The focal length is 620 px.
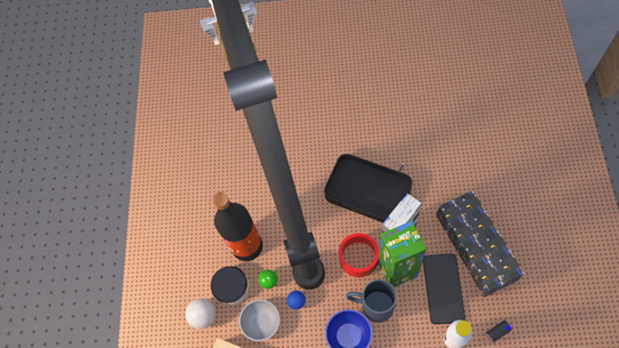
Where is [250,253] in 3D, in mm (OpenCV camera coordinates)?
(-134, 180, 1396)

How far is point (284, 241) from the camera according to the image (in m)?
1.229

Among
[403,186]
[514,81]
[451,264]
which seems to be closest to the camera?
[451,264]

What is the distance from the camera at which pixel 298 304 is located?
1356 mm

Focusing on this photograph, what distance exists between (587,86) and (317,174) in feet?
5.134

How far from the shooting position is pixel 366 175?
1504 mm

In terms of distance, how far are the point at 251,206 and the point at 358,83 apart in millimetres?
432

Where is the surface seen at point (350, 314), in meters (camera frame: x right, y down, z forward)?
(0.090, 0.309, 1.352)

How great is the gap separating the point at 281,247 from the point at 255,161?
0.236 m

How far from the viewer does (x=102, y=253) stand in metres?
2.412

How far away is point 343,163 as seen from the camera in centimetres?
152.3

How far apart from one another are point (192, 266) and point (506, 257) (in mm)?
712

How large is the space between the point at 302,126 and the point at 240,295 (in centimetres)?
46.2

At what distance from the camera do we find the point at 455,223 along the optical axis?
1.373 m

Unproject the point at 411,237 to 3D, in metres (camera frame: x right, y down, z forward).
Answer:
(0.200, 0.125, 1.207)

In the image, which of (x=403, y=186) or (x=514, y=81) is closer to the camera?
(x=403, y=186)

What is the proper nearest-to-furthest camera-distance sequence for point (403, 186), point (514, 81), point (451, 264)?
point (451, 264)
point (403, 186)
point (514, 81)

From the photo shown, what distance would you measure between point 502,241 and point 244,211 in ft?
1.862

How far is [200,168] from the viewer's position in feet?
5.091

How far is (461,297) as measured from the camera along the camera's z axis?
53.63 inches

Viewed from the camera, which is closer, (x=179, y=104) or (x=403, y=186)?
(x=403, y=186)

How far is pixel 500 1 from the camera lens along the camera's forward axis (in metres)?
1.687
